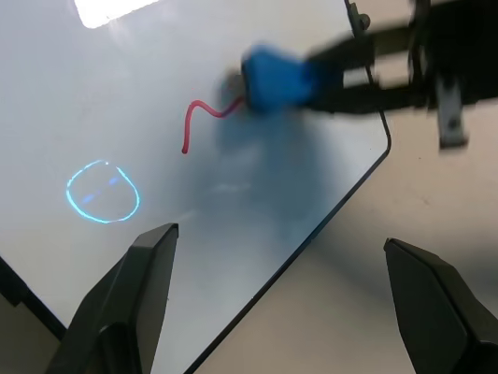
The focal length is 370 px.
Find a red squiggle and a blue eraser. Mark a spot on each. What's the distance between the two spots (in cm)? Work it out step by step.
Red squiggle: pixel (198, 103), depth ≈ 21.3 cm
Blue eraser: pixel (281, 81), depth ≈ 22.4 cm
Offset in the image plane ≈ 5.2 cm
Depth offset = 22.4 − 21.3 = 1.1 cm
Straight-line distance = √(offset in the image plane² + depth offset²) = √(5.2² + 1.1²) = 5.3 cm
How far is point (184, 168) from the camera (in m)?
0.209
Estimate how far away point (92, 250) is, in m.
0.177
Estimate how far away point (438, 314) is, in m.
0.091
